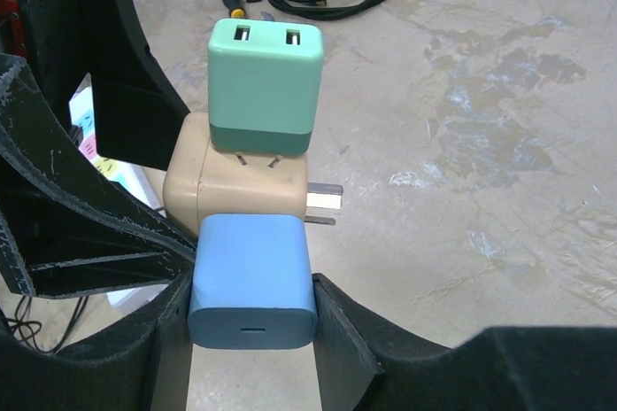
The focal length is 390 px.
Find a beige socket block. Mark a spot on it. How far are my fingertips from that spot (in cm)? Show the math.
Where the fingertips would meet: at (254, 272), depth ≈ 14.8 cm
Beige socket block: at (214, 185), depth ≈ 14.7 cm
Ahead = object depth − fingertip depth = 14.7 − 14.8 = -0.1 cm
Right of the fingertips ≈ -1.5 cm
Down from the fingertips ≈ -3.3 cm
Total distance = √(ahead² + right² + down²) = √((-0.1)² + (-1.5)² + (-3.3)²) = 3.6 cm
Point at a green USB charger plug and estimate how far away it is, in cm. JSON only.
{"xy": [264, 52], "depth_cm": 12.6}
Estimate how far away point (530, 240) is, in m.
0.270
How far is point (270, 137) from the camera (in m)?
0.150
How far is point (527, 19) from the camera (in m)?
0.337
